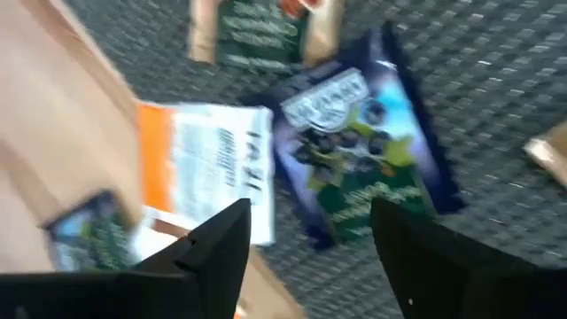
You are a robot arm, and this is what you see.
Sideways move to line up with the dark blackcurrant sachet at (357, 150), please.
right: 0.7 inches
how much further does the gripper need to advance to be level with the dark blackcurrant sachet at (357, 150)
0.7 inches
